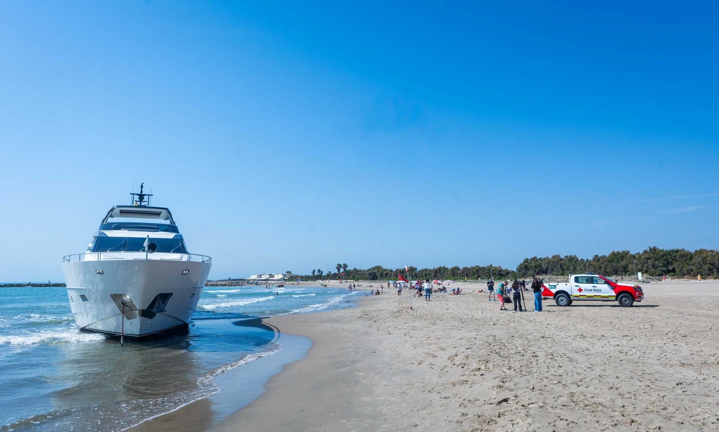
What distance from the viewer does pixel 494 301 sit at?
100 ft

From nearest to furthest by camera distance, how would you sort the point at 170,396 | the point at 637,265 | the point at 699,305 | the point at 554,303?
the point at 170,396
the point at 699,305
the point at 554,303
the point at 637,265

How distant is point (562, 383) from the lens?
6.46m

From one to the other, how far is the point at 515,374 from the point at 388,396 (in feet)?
7.73

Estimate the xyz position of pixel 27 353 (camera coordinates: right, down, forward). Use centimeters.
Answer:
(-1223, 507, 1444)

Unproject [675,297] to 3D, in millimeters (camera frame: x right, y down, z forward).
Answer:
(21921, 5639, 27156)

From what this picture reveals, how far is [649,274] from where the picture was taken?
66.7 m

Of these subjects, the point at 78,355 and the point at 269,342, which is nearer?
the point at 78,355

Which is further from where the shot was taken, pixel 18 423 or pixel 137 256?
pixel 137 256

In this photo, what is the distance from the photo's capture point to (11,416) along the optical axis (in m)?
7.64

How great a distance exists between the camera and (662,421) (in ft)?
15.3

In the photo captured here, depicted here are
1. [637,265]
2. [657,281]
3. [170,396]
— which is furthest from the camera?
[637,265]

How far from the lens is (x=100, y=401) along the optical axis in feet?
27.3

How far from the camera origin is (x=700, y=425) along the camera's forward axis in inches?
178

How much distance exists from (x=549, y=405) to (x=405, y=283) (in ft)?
196

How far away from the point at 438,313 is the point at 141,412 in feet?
53.9

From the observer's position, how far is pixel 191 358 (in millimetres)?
12969

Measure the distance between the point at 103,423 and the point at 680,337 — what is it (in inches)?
543

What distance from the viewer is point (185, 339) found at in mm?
17141

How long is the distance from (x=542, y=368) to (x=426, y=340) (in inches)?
202

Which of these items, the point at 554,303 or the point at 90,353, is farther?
the point at 554,303

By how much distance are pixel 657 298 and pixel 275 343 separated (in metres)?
25.8

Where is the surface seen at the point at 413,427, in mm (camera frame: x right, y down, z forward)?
(747, 2902, 5367)
